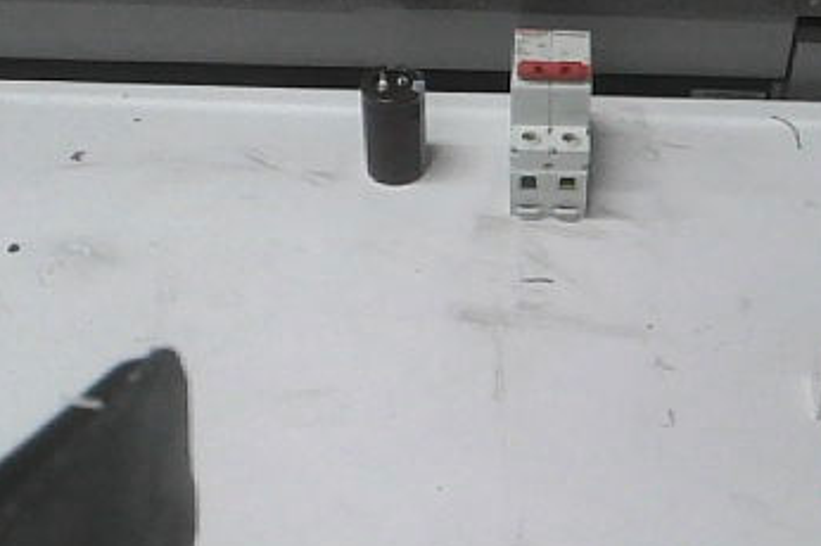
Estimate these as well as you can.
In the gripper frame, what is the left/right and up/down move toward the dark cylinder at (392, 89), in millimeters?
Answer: left: 56; down: 105
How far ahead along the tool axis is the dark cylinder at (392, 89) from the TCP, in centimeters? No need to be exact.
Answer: 40
